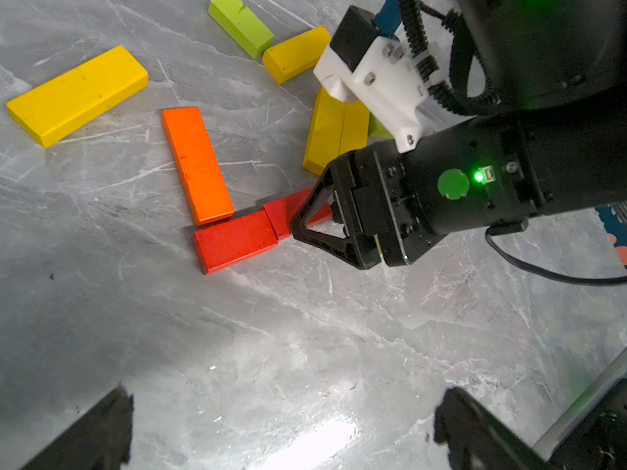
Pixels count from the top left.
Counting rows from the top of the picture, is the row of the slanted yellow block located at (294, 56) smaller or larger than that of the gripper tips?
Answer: smaller
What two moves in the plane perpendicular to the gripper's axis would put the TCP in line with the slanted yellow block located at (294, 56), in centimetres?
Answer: right: 0.1 cm and up: 8.4 cm
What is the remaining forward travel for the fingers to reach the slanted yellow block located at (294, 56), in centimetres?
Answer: about 30.2 cm
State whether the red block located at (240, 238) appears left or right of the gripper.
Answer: left
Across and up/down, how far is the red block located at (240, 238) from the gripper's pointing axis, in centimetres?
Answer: left: 4.0 cm and down: 3.0 cm
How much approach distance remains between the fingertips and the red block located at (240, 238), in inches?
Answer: about 5.8 in
